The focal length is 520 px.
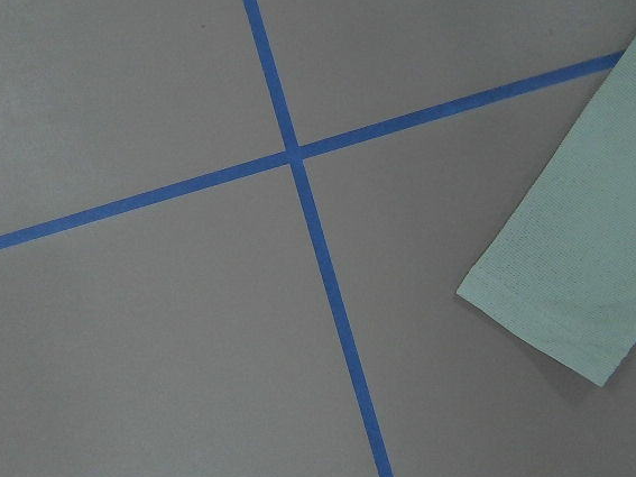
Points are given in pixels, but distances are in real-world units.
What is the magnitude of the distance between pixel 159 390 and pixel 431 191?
0.818 ft

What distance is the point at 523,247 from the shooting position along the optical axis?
0.378 meters

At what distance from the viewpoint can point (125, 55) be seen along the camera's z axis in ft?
1.306

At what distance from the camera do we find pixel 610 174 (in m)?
0.378

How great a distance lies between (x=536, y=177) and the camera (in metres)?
0.380

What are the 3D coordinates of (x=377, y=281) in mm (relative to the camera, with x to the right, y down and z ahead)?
(44, 31, 382)

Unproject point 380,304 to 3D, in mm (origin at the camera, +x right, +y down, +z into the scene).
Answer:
(46, 49, 381)

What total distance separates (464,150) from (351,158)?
0.083 m

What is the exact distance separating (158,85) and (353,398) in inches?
10.84

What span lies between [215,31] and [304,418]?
11.63 inches

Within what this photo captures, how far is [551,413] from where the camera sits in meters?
0.373

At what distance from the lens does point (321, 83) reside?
39.0cm

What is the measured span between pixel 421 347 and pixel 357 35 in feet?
0.770

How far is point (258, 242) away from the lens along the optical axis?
387 mm

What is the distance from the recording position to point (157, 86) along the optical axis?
0.396 m

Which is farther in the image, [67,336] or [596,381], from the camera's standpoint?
[67,336]

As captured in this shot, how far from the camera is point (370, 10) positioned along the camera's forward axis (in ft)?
1.283

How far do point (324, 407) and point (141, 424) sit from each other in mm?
138

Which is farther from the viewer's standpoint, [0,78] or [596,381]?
[0,78]

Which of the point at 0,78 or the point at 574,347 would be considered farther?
the point at 0,78

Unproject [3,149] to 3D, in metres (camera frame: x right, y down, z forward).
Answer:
(-0.241, -0.068, 0.399)
